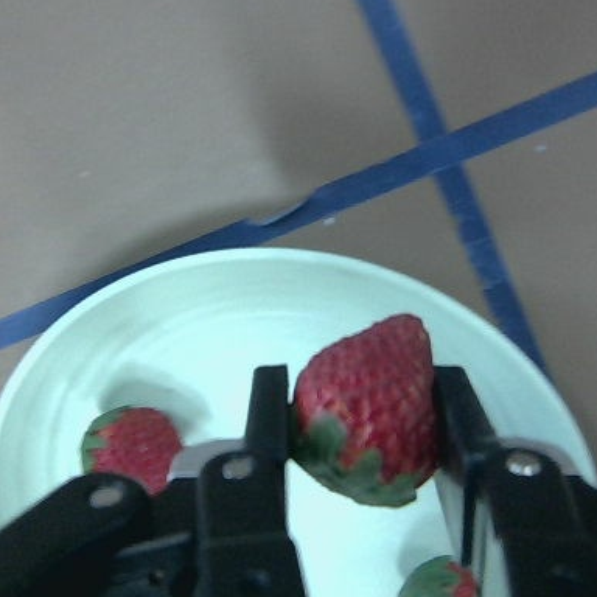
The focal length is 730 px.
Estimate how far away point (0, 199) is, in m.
0.232
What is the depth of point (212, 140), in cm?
22.2
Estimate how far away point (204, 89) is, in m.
0.218
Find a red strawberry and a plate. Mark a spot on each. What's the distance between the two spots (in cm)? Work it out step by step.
Red strawberry: pixel (364, 411), depth ~ 12.8 cm
Plate: pixel (174, 336), depth ~ 23.3 cm
Offset across the image ~ 5.3 cm
Depth offset = 23.3 - 12.8 = 10.5 cm
Distance = sqrt(offset across the image**2 + depth offset**2) = sqrt(5.3**2 + 10.5**2) = 11.8 cm
